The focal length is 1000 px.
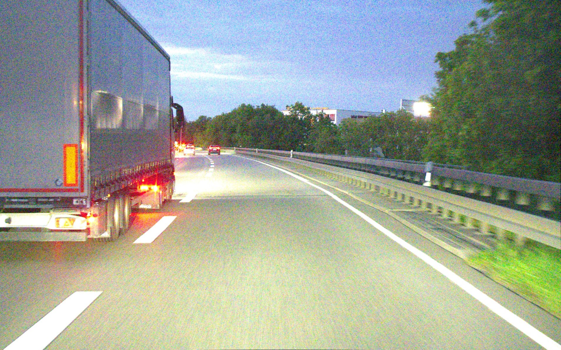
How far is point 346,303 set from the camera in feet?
33.1

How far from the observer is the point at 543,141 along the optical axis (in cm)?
3481

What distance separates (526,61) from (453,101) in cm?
588

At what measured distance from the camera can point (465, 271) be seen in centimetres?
1274

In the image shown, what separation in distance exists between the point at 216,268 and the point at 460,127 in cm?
2559

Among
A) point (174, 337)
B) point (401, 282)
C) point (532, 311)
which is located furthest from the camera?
point (401, 282)

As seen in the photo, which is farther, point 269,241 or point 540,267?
point 269,241

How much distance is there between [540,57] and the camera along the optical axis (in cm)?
3069

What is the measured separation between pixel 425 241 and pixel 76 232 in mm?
6657

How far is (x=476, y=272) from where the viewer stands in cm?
1268

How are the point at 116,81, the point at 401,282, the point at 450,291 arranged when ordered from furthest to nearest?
the point at 116,81 > the point at 401,282 > the point at 450,291

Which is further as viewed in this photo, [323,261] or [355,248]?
[355,248]

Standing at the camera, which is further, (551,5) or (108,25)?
(551,5)

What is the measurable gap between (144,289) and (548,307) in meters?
4.30

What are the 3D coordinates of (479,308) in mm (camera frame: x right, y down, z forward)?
(1967, 1336, 9797)

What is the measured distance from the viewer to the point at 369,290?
11229 millimetres

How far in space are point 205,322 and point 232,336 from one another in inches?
27.3

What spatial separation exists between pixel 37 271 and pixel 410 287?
471 centimetres

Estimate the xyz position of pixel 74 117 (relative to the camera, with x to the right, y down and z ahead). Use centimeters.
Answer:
(-244, -63, 1196)

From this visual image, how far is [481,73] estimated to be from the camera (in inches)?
1373

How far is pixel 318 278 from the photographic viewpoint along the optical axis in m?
12.0

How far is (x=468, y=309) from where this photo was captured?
9.79 meters

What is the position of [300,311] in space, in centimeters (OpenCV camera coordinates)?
(21, 134, 957)
